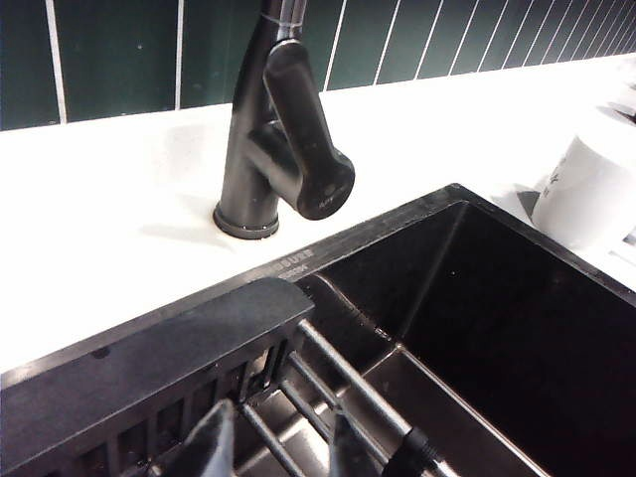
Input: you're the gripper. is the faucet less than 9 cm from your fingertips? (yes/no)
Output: no
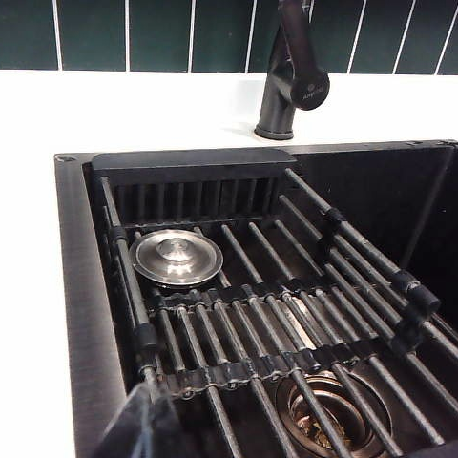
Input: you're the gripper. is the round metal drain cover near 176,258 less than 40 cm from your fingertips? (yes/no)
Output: yes
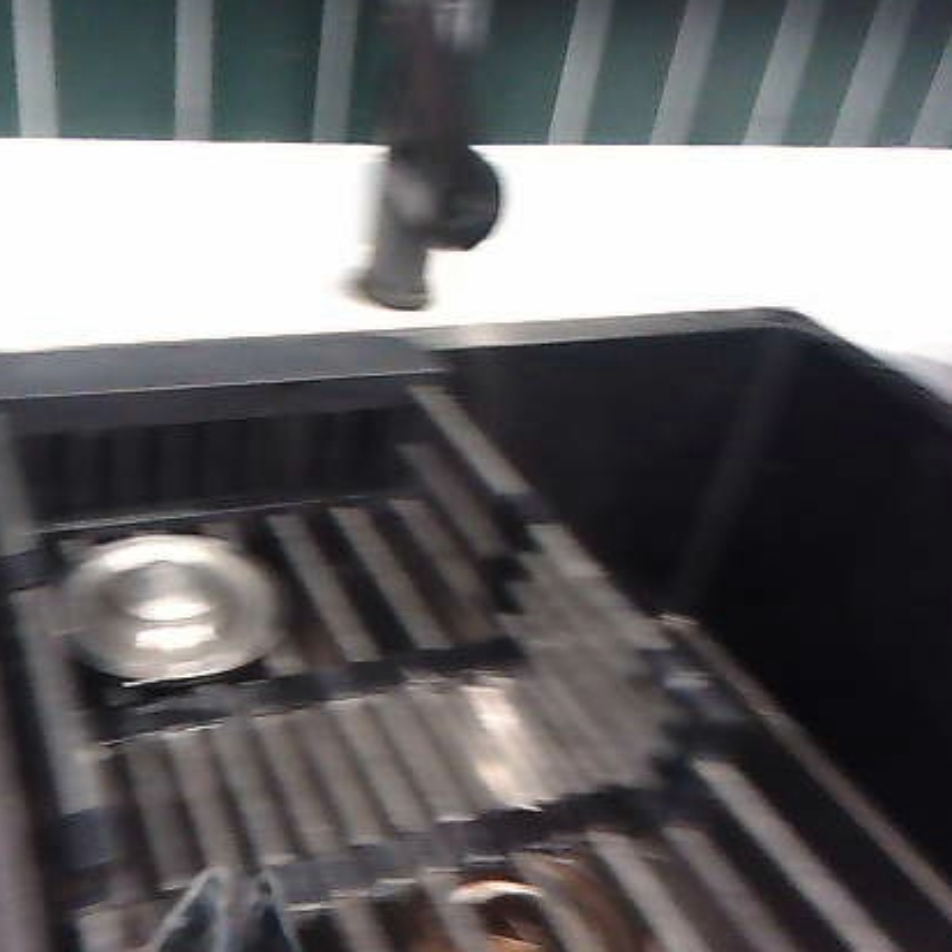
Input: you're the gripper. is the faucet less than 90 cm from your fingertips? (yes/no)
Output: yes
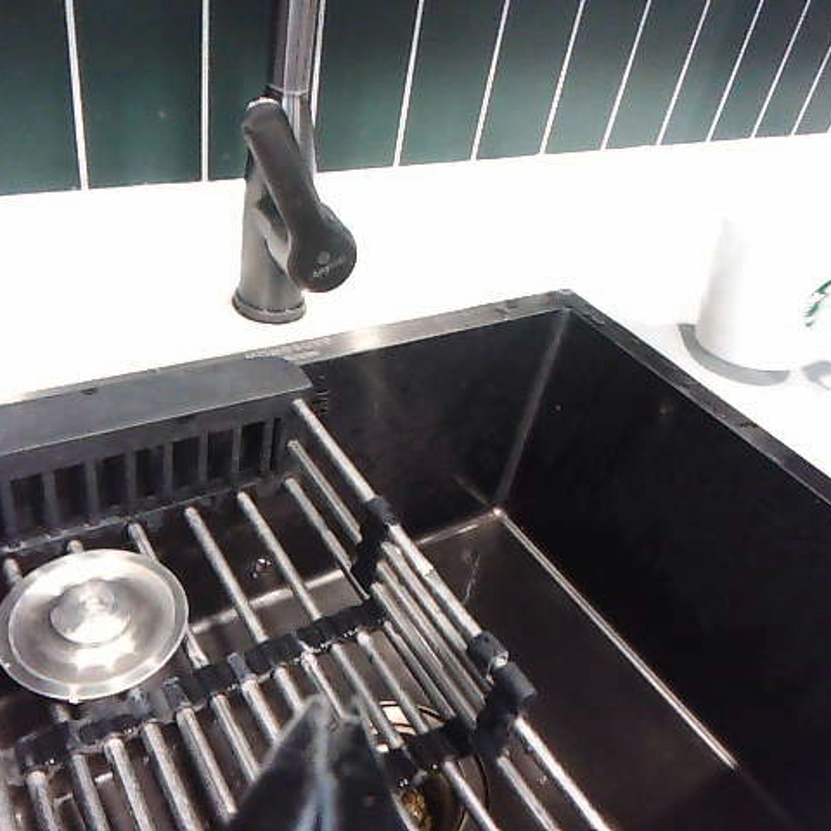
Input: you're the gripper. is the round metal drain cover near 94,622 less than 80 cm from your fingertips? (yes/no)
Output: yes
